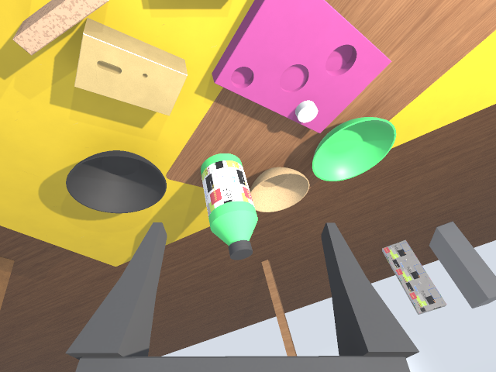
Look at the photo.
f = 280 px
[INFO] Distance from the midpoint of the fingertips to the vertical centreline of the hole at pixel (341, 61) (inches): 7
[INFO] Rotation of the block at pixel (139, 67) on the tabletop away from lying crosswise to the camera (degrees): 32
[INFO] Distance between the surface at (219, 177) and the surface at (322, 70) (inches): 8
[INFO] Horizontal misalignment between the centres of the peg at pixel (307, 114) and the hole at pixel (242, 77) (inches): 4
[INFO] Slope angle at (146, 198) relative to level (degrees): 57
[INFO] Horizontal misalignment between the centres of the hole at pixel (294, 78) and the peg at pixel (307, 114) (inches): 2
